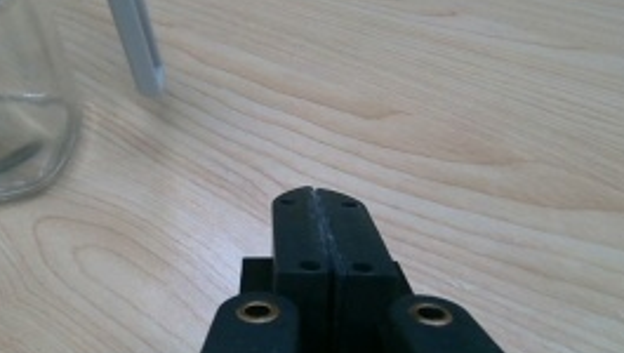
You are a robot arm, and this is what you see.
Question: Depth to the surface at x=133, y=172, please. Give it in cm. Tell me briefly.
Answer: I'd estimate 19.6cm.

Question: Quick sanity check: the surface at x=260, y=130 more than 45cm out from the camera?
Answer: Nope.

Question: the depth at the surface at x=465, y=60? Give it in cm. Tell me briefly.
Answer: Maybe 25.9cm.

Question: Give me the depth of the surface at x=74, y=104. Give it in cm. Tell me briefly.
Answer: Depth: 21.5cm.

